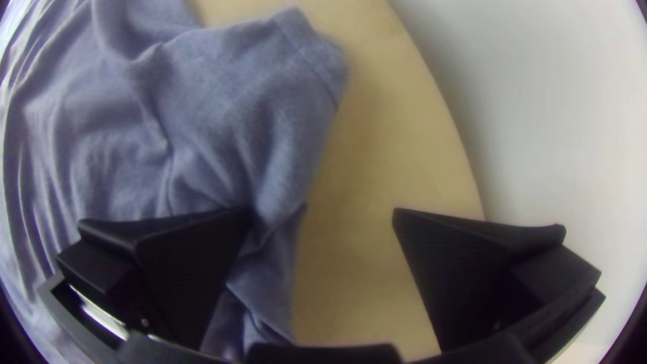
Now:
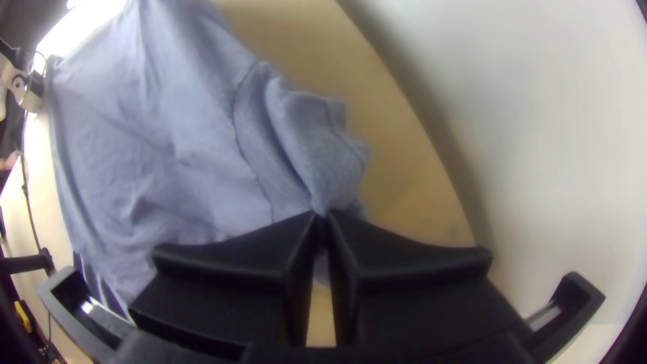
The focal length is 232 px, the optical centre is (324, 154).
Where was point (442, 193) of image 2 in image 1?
hidden
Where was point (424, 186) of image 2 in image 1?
hidden
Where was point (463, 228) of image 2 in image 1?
hidden
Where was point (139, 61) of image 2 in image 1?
out of view
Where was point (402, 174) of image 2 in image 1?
hidden
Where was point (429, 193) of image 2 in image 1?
hidden
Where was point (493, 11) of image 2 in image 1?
out of view
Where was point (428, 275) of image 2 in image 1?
on the gripper
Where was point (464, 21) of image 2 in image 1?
out of view
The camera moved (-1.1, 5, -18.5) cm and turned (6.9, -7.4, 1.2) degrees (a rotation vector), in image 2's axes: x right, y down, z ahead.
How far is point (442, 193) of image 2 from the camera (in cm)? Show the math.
Match in image 1: hidden, so can't triangulate
Depth by eye ~ 33.4 cm
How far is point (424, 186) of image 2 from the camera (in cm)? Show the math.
Match in image 1: hidden, so can't triangulate
Depth by eye ~ 32.8 cm
